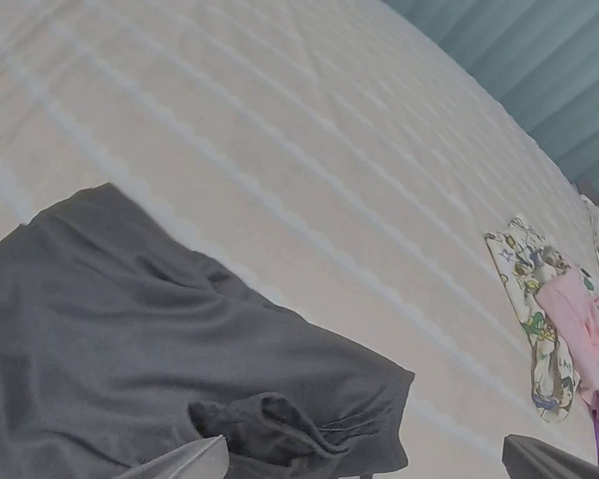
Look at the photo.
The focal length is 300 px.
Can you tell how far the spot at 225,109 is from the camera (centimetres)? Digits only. 32.7
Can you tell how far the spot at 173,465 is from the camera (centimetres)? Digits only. 6.8
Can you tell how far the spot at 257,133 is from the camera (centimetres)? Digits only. 32.5
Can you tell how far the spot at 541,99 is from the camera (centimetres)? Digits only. 107.5
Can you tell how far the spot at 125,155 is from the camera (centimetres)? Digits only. 25.4
